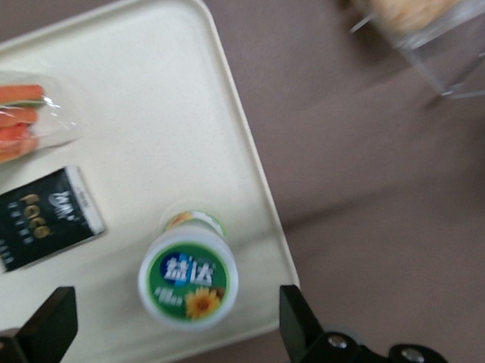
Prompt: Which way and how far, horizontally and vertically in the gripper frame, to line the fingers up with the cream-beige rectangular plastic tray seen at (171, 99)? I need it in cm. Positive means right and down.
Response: -1.5, -9.3

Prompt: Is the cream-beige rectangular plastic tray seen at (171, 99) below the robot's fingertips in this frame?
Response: no

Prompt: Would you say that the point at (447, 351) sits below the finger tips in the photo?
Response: yes

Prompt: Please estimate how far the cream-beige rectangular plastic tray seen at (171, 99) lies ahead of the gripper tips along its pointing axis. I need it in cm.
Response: 12.2

